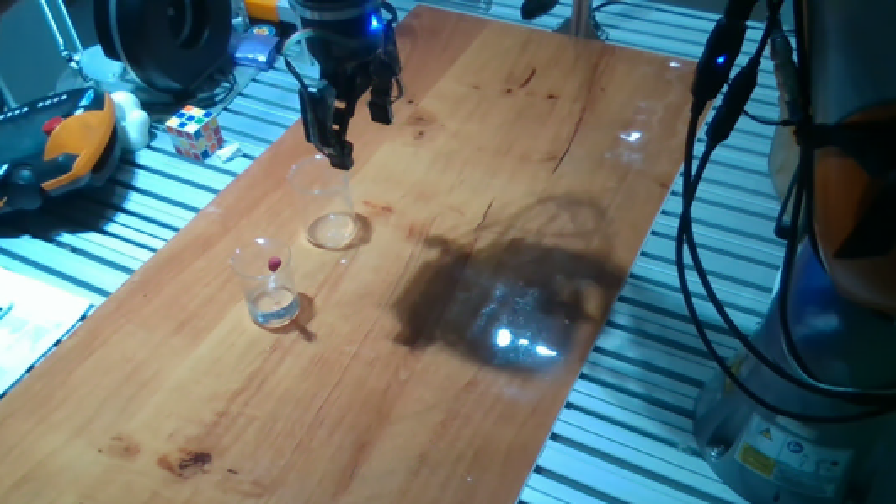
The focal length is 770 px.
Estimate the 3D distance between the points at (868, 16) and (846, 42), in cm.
1.9
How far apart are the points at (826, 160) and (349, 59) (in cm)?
43.0
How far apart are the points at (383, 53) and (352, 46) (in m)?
0.105
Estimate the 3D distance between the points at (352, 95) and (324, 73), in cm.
3.6
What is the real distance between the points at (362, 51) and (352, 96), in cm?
5.2
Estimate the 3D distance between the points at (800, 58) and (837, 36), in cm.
4.0
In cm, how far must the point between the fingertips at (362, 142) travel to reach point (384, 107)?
4.7
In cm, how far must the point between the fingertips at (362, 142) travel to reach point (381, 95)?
5.5
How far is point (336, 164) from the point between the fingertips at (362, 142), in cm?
5.7
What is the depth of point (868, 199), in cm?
48.3
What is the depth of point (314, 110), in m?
0.735
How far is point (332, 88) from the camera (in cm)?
74.2
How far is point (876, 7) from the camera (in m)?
0.443
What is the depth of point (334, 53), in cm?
71.8
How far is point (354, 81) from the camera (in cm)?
75.5
